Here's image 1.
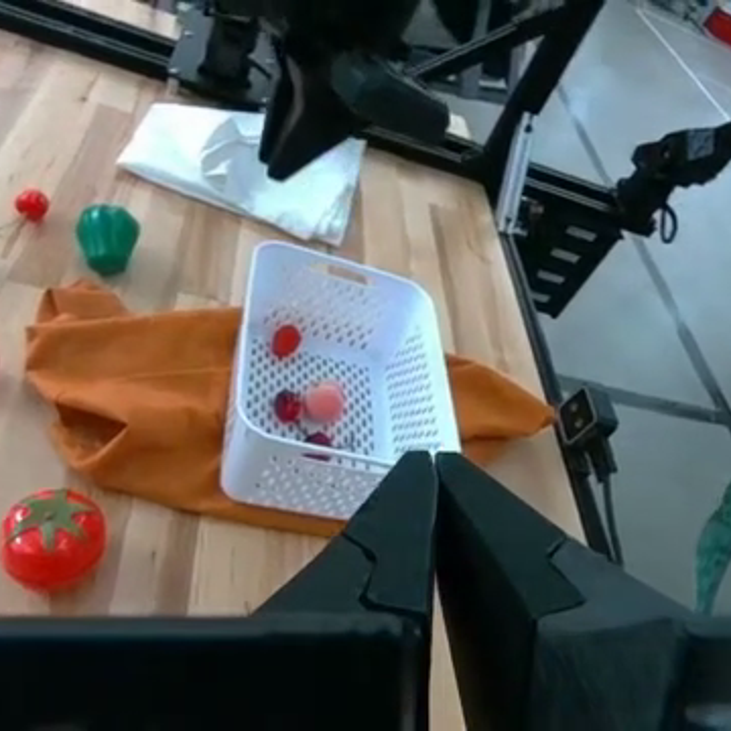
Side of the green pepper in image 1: left.
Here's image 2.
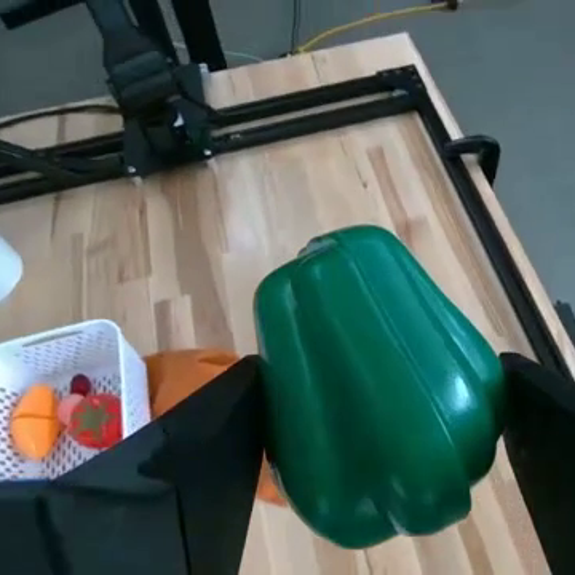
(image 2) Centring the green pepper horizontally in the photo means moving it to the left.
